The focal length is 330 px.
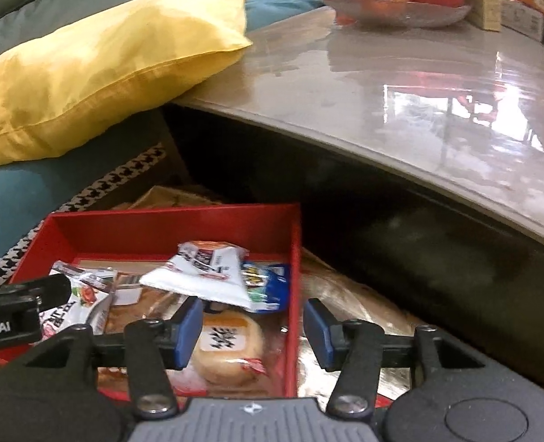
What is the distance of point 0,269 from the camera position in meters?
0.296

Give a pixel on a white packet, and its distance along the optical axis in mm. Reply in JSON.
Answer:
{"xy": [204, 269], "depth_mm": 245}

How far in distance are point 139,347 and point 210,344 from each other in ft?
0.515

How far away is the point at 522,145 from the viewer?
0.547 feet

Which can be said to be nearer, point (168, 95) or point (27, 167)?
point (168, 95)

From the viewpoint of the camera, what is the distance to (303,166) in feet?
0.802

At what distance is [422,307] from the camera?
0.261 metres

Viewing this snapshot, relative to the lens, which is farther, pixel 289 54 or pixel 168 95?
pixel 289 54

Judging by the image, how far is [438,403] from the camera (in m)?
0.053

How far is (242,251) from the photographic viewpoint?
1.072 feet

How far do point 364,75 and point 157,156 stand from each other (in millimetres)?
291

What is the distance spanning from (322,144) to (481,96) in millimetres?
149

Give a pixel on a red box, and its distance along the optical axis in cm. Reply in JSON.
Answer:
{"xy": [168, 225], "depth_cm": 32.2}

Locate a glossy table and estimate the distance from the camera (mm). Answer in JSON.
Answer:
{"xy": [450, 95], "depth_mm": 221}

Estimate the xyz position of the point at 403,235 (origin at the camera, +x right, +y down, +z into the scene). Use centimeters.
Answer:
(9.0, 0.9, 21.6)

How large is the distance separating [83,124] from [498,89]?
379 millimetres

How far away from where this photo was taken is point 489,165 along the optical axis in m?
0.158

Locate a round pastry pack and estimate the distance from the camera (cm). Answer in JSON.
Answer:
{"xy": [229, 347], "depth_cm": 22.3}

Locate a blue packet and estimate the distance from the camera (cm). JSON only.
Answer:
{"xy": [264, 281], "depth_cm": 28.6}

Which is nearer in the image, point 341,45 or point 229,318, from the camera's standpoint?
point 229,318

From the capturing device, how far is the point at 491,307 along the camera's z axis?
0.191 metres

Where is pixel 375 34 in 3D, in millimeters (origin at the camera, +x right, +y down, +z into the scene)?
(134, -235, 361)
